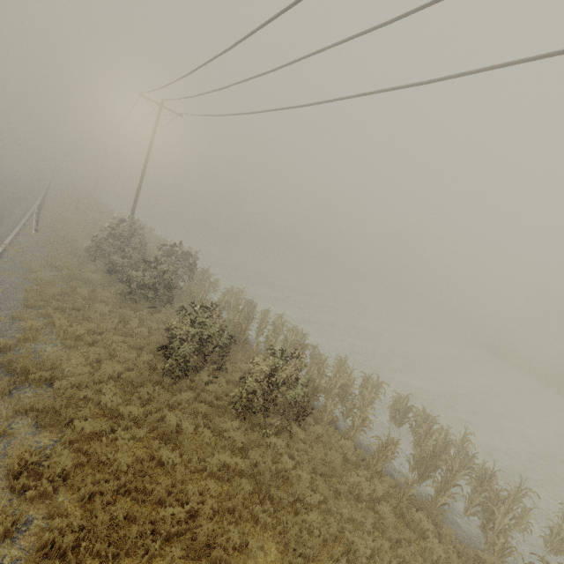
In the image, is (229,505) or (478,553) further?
(478,553)

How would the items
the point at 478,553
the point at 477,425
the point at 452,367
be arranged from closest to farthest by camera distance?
the point at 478,553 < the point at 477,425 < the point at 452,367

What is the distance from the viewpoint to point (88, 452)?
7238 mm

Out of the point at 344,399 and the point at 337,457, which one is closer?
the point at 337,457

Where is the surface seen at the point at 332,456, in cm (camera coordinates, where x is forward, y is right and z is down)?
(923, 166, 570)

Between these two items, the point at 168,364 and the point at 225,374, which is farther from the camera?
the point at 225,374

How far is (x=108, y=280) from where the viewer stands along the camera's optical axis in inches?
686

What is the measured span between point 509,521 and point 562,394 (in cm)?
2897

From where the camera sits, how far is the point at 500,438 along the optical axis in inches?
630

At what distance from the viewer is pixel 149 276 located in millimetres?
15695

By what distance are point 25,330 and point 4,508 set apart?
7489 mm

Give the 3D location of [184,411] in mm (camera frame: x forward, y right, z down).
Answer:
(9578, -3307, 4385)

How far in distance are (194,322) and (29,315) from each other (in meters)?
6.91

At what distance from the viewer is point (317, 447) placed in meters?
9.87

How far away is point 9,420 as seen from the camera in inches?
284

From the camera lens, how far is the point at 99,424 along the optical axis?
24.8ft

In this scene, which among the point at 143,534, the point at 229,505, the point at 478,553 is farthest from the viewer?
the point at 478,553

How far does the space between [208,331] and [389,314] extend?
34.8 m

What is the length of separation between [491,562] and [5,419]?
1317cm

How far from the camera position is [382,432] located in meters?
12.7

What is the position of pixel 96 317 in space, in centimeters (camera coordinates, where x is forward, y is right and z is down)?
(1241, -816, 157)
